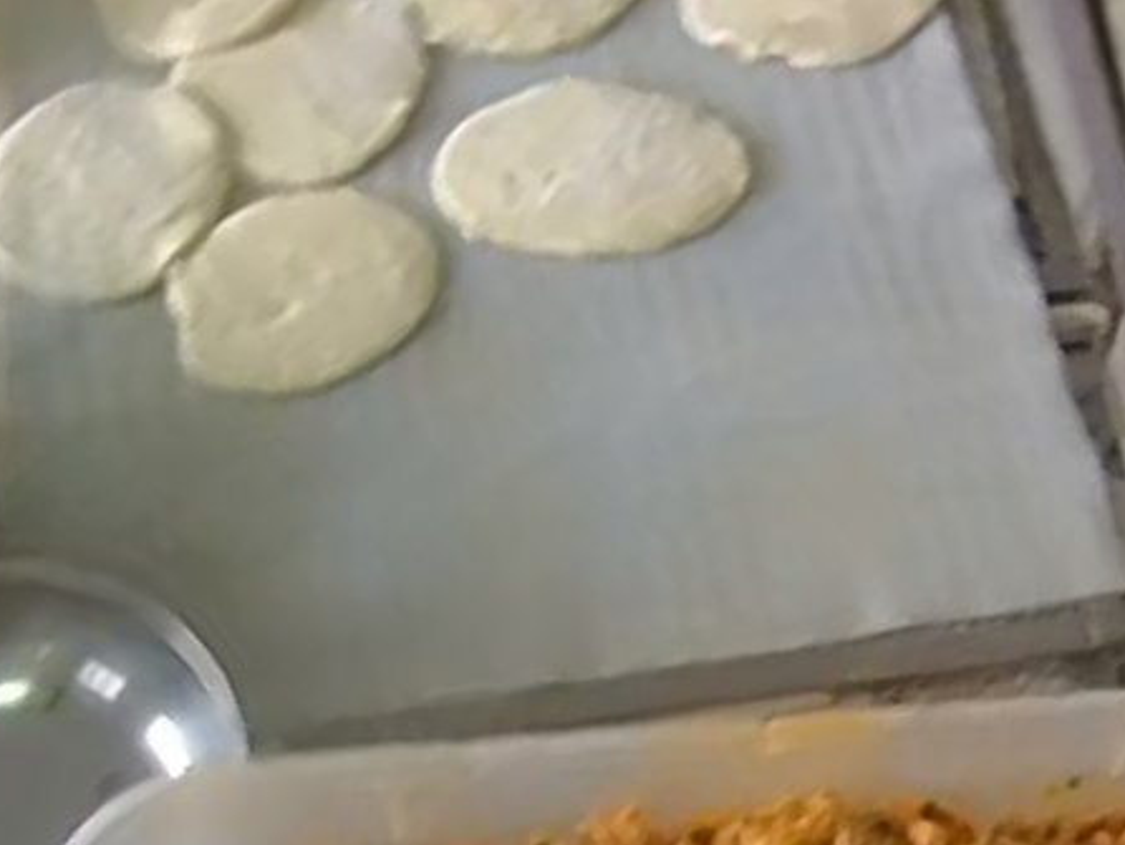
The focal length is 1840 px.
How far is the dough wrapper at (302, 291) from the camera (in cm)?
69.8
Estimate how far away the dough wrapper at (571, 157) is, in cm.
73.3
